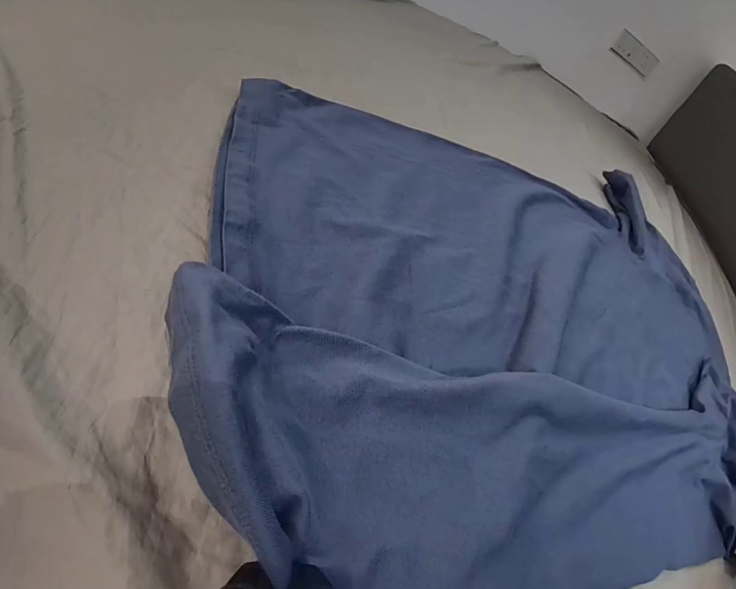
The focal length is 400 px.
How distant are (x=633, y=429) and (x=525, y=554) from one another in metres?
0.143

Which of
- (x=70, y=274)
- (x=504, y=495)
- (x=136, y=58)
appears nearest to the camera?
(x=70, y=274)

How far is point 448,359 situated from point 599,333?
18.4cm

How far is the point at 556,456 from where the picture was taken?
8.59 inches

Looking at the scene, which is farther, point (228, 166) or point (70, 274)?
point (228, 166)

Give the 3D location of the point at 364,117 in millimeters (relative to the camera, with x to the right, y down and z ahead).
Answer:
(2, -171, 366)

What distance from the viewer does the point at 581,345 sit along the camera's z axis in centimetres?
29.8

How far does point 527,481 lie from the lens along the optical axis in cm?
20.2

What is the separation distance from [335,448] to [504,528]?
0.350 feet

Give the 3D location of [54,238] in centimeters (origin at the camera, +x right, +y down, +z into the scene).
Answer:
(-17.0, -4.2, 17.6)

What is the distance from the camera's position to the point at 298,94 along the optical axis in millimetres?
348

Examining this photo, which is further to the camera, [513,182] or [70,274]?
[513,182]

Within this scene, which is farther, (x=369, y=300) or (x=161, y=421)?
(x=369, y=300)

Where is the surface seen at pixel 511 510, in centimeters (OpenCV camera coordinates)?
(8.5, 11.2, 18.9)

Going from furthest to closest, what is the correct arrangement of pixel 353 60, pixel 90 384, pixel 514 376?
pixel 353 60
pixel 514 376
pixel 90 384

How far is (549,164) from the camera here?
1.666 feet

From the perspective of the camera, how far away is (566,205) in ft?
1.470

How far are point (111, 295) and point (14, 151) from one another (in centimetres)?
17.0

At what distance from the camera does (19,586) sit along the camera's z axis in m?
0.081

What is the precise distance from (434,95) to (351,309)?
38.3 cm

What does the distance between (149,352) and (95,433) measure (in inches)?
1.80

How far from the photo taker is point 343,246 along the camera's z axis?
0.813 ft

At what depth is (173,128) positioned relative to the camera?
264 mm
